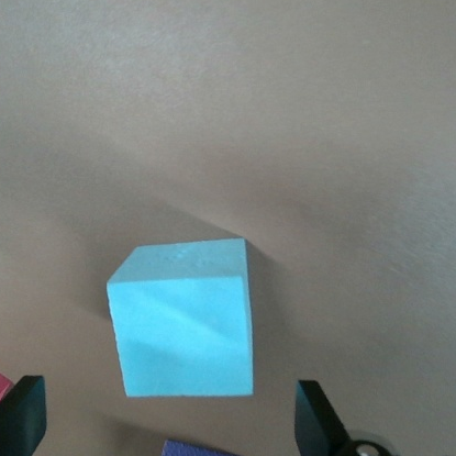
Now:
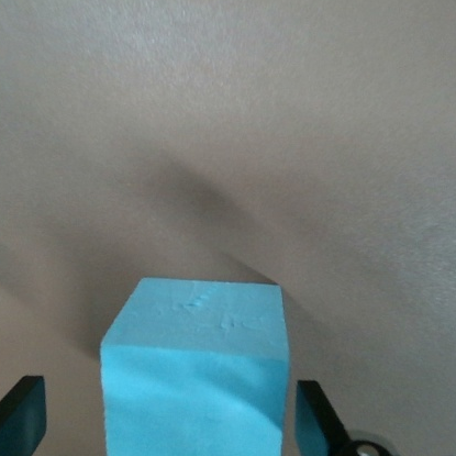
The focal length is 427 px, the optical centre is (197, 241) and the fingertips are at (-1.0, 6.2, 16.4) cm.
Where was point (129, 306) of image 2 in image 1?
[126, 262]
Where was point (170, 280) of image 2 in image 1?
[159, 245]
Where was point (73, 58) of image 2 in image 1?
[64, 84]
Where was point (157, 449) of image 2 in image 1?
[160, 363]
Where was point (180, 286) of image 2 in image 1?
[166, 247]
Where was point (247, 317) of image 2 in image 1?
[216, 258]
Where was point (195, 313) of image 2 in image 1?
[176, 261]
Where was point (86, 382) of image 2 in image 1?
[102, 340]
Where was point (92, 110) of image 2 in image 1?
[83, 121]
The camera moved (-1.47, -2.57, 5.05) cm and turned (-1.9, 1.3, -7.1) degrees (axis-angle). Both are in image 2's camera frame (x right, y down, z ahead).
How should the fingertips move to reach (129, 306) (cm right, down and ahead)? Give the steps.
Same point in image 1: (126, 262)
Lens distortion: small
Corrected for the turn = (126, 262) rotated by (1.9, -1.3, 7.1) degrees = (115, 238)
Shift in y = 238 − 306 = -68 px
Pixels from centre = 238 − 241 = -3 px
Depth = (focal length × move down − pixels from centre × move ahead) ÷ shift = (427 × (-2.57) − (-3) × 5.05) ÷ (-68) = (-1097.39 − (-15.15)) ÷ (-68) = -1082.24 ÷ (-68) = 15.9 cm
Right of the camera = (x − centre x) × depth ÷ focal length = (129 − 197) × 15.9 ÷ 427 = -2.5 cm
Down from the camera = (y − centre y) × depth ÷ focal length = (306 − 241) × 15.9 ÷ 427 = 2.4 cm
From the fingertips = (right, down, depth) − fingertips = (-2.5, 2.4, 15.9) − (-1.0, 6.2, 16.4) = (-1.5, -3.8, -0.5) cm
Between the fingers? no
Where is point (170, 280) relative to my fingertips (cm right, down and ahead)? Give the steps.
Same point in image 1: (159, 245)
Lens distortion: small
Corrected for the turn = (159, 245) rotated by (1.9, -1.3, 7.1) degrees = (150, 226)
Shift in y = 226 − 280 = -54 px
Pixels from centre = 226 − 241 = -15 px
Depth = (focal length × move down − pixels from centre × move ahead) ÷ shift = (427 × (-2.57) − (-15) × 5.05) ÷ (-54) = (-1097.39 − (-75.75)) ÷ (-54) = -1021.64 ÷ (-54) = 18.9 cm
Right of the camera = (x − centre x) × depth ÷ focal length = (170 − 197) × 18.9 ÷ 427 = -1.2 cm
Down from the camera = (y − centre y) × depth ÷ focal length = (280 − 241) × 18.9 ÷ 427 = 1.7 cm
From the fingertips = (right, down, depth) − fingertips = (-1.2, 1.7, 18.9) − (-1.0, 6.2, 16.4) = (-0.2, -4.5, 2.5) cm
Between the fingers? no
